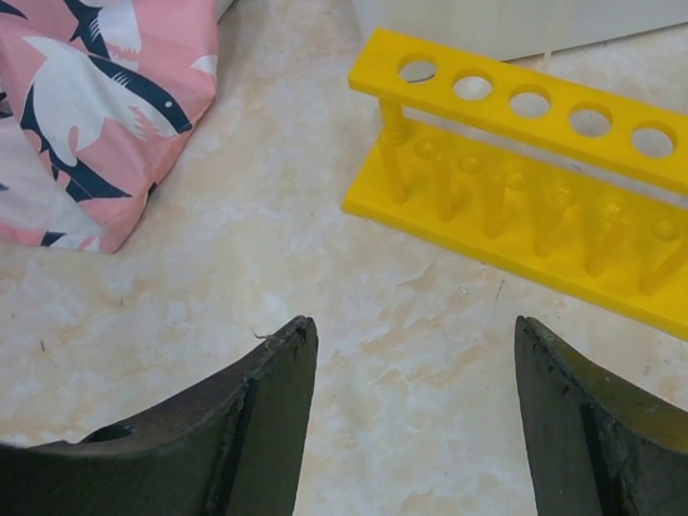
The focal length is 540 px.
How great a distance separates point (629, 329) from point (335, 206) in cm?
20.3

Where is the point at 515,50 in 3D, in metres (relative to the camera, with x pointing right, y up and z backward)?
(0.123, 0.148, -0.375)

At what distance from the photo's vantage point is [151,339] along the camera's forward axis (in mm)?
363

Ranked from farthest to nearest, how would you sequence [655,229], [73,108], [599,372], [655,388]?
[73,108]
[655,229]
[655,388]
[599,372]

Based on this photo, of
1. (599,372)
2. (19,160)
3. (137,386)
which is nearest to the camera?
(599,372)

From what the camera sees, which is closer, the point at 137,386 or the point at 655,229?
the point at 655,229

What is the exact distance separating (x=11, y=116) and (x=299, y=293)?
0.824ft

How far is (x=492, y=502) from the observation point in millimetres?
283

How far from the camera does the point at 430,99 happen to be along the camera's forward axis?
28.1cm

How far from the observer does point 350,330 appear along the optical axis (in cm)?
33.7

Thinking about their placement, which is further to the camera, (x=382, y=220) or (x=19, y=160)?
(x=19, y=160)

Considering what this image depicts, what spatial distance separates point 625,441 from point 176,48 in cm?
41.3

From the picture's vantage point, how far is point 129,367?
359 millimetres

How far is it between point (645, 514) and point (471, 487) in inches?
9.73

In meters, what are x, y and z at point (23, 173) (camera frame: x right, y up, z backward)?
(-0.221, 0.059, -0.407)

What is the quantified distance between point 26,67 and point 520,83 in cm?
30.6

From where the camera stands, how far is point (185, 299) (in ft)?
1.21

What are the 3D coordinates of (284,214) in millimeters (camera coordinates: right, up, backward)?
(-39, 30, -380)

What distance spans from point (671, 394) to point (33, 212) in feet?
1.43

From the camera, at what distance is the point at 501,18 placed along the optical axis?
0.34 meters

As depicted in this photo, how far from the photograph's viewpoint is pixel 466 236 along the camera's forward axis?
333 mm

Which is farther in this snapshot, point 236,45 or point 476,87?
point 236,45

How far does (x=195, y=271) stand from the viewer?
0.38 metres
